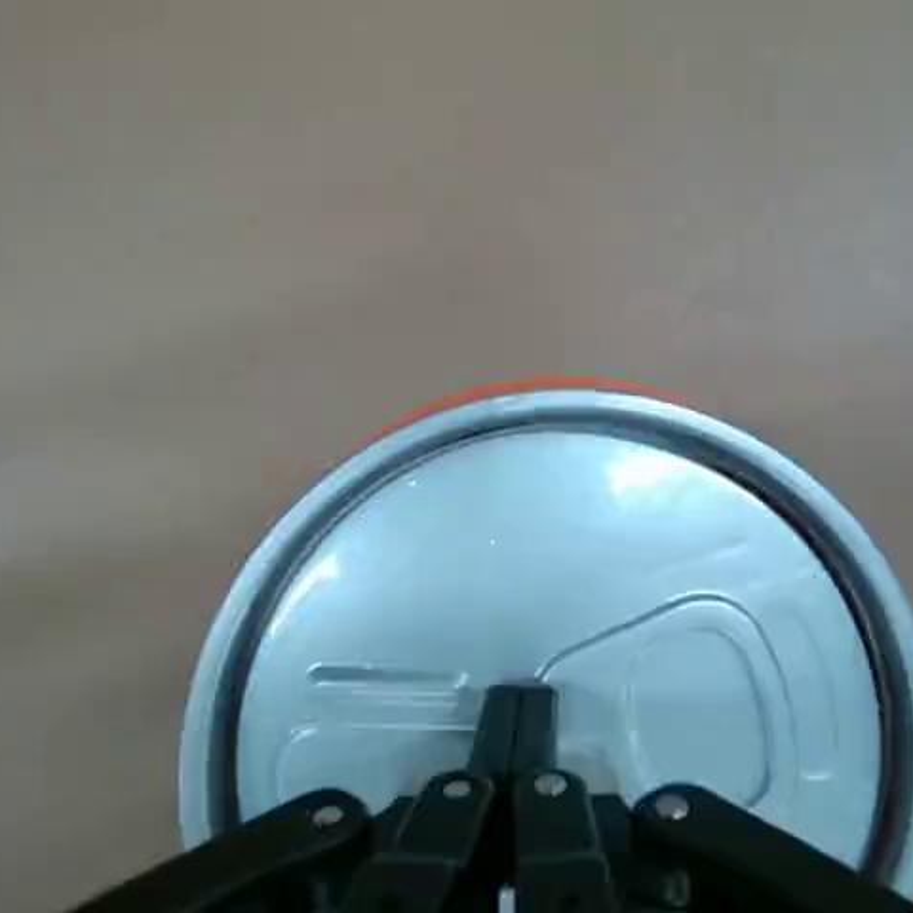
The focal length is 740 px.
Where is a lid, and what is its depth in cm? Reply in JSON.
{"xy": [592, 546], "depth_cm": 15.9}
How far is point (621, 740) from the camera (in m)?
0.159
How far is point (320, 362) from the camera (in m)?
0.362
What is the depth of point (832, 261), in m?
0.376
